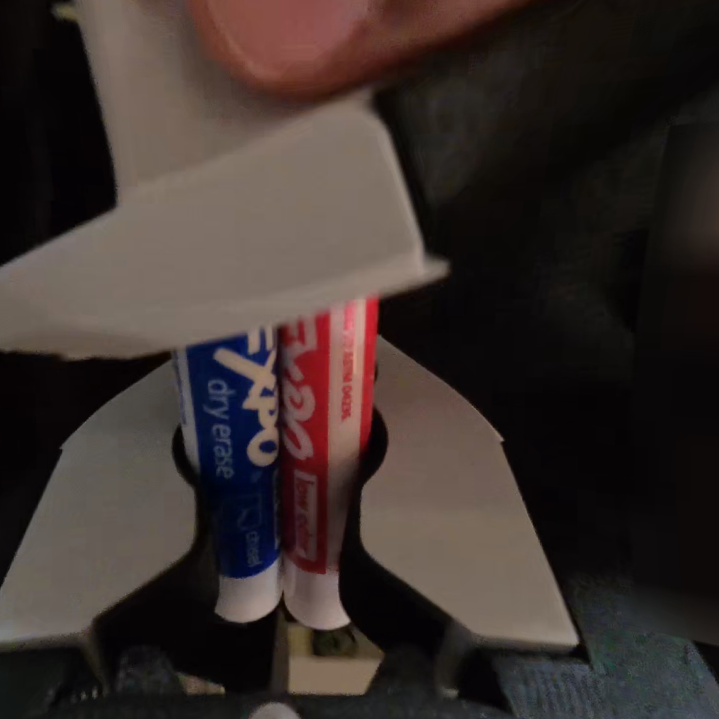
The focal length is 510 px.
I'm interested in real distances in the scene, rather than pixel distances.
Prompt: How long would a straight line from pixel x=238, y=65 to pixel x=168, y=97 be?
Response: 0.3 inches.

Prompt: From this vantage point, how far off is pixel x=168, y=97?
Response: 1.7 inches.

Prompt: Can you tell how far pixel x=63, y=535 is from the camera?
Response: 2.7 inches.

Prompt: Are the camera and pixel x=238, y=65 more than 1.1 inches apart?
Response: Yep.

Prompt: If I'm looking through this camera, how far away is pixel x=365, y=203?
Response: 1.7 inches.

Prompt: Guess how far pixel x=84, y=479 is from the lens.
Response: 3.1 inches.

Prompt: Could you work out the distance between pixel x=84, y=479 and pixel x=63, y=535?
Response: 0.5 inches.

